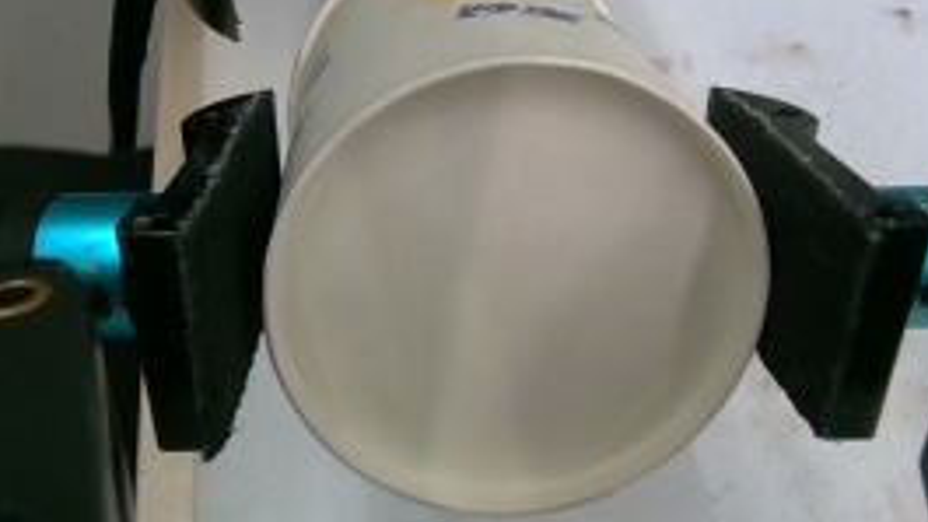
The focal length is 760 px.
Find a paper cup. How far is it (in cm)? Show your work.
Pixel: (516, 264)
Edge pixels: (294, 403), (663, 85)
Span in pixels = √((663 - 294)² + (403 - 85)²) = 487 px
Actual span ≈ 5.1 cm
Distance = focal length · actual span / span in pixels = 760 · 5.1 / 487 = 8.0 cm
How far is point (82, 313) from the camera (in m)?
0.065
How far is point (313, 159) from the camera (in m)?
0.074
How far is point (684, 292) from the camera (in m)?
0.081
